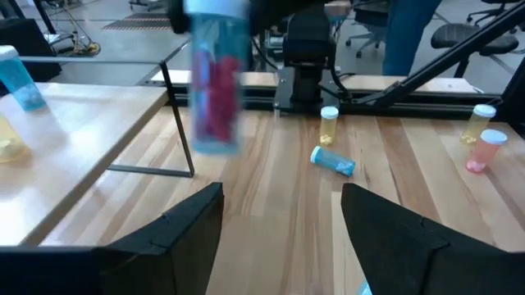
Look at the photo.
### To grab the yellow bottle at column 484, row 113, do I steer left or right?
right

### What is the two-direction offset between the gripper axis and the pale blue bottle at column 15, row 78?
266 millimetres left / 32 millimetres up

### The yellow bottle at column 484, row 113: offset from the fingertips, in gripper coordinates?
320 millimetres right / 28 millimetres down / 295 millimetres forward

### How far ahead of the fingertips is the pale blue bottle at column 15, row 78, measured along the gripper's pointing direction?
181 millimetres

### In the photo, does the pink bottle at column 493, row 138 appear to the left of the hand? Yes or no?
no

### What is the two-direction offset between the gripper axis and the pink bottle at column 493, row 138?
293 millimetres right / 49 millimetres down

